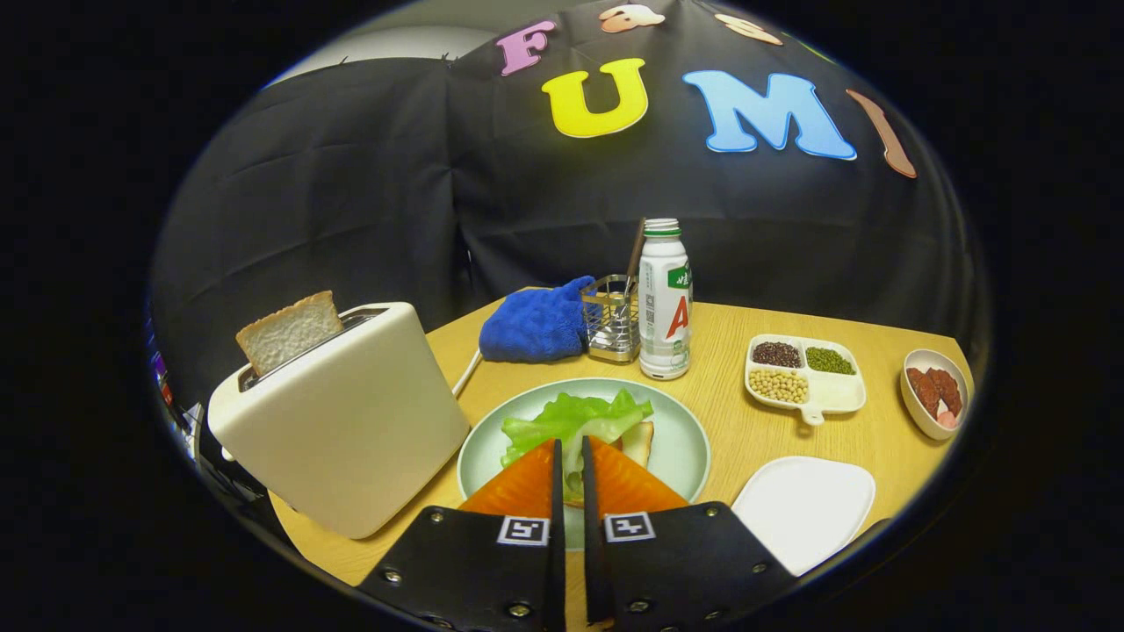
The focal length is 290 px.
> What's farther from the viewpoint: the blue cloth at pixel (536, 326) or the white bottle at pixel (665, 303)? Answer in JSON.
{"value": "blue cloth"}
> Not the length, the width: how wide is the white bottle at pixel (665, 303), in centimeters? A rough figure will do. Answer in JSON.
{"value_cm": 6}
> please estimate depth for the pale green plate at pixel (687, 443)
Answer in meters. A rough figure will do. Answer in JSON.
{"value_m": 0.21}
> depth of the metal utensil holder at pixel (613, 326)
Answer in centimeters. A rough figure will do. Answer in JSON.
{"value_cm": 38}
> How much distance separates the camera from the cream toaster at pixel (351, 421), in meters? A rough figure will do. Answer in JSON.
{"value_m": 0.15}
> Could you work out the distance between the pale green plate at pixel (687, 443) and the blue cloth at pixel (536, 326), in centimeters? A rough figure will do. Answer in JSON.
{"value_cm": 28}
